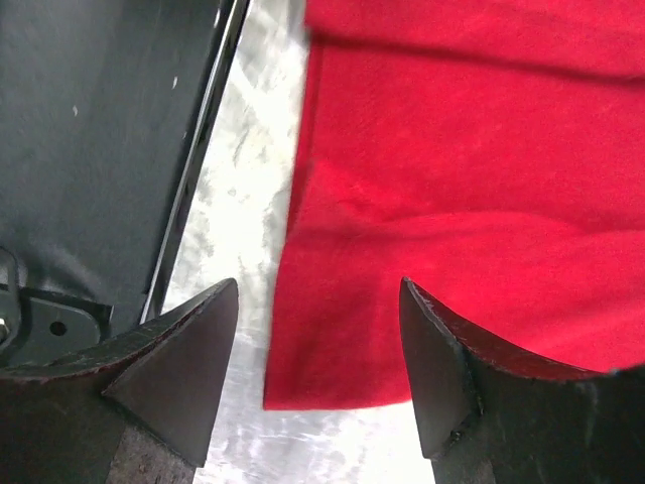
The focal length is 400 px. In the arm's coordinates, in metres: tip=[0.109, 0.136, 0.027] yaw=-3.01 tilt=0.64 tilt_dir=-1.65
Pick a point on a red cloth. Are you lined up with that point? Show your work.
Red cloth: at (471, 160)
Where the gripper would land if lowered vertically: (312, 274)
Error right in the image ≈ 0.067 m
Error up in the image ≈ 0.046 m
Image right, in the arm's axes = (cos(yaw), sin(yaw)) = (cos(-3.01), sin(-3.01)) = (-0.991, -0.131)
Image up, in the arm's axes = (-sin(yaw), cos(yaw)) = (0.131, -0.991)
Move = error right · image right + error up · image up = 0.067 · (-0.991, -0.131) + 0.046 · (0.131, -0.991) = (-0.060, -0.054) m
New position = tip + move = (0.109, 0.136) + (-0.060, -0.054) = (0.049, 0.082) m
Distance to move = √((-0.060)² + (-0.054)²) = 0.081 m
Lined up (within 0.02 m)? 0.081 ≥ 0.02, so no
